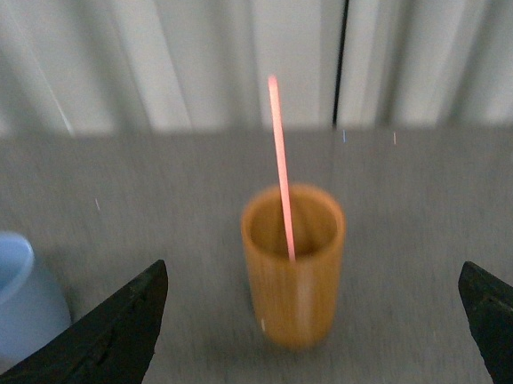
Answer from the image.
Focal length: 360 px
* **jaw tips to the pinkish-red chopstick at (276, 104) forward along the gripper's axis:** 194mm.
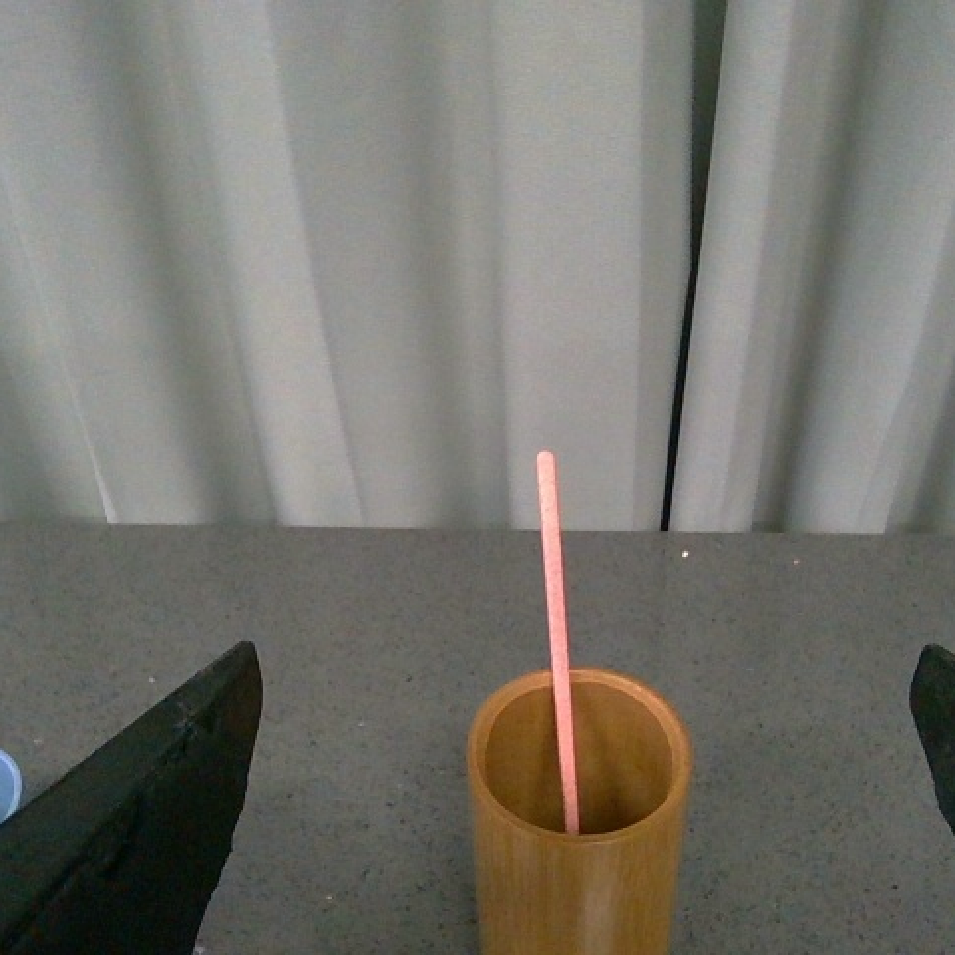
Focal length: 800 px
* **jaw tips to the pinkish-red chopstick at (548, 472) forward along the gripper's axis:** 184mm.
